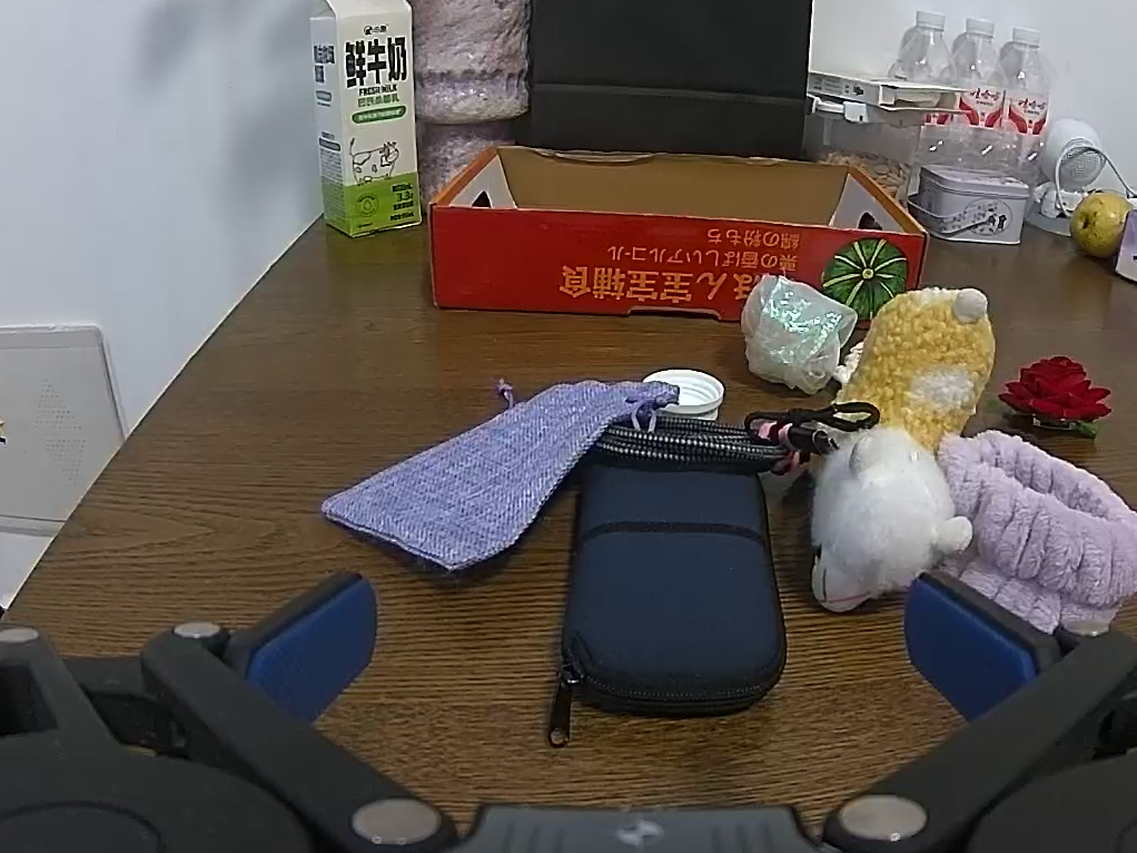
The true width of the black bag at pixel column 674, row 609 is 2.8 inches.
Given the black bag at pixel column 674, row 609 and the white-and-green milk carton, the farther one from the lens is the white-and-green milk carton.
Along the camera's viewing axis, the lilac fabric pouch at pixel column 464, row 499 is 12.8 inches out.
